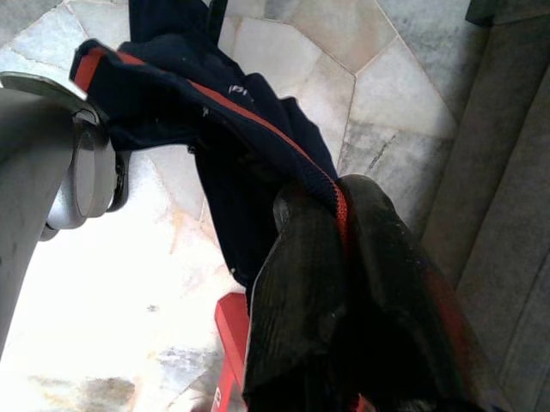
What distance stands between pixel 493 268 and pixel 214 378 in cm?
57.7

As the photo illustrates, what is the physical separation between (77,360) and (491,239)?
729mm

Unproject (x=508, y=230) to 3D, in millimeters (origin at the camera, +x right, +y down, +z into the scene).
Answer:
(304, 42, 452)

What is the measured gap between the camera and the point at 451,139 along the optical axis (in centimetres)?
69.6

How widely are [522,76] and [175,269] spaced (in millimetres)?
629

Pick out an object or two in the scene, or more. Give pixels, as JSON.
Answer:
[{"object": "dark red-trimmed garment", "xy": [224, 146]}]

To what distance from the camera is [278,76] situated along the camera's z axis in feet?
1.885

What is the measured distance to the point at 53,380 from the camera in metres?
0.640

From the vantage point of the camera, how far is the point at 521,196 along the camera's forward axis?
17.46 inches

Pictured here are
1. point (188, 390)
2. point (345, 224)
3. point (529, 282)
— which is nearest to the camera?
point (345, 224)

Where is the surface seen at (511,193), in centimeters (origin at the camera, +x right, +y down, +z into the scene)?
(31.2, -0.6, 45.7)

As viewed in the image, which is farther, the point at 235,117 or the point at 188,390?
the point at 188,390

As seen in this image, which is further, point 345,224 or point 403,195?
point 403,195

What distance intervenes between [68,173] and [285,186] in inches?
7.98

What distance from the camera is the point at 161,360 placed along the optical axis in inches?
26.88

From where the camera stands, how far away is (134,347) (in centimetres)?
66.0

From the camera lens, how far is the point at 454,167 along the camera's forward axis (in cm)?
59.4

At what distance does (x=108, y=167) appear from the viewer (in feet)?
1.111
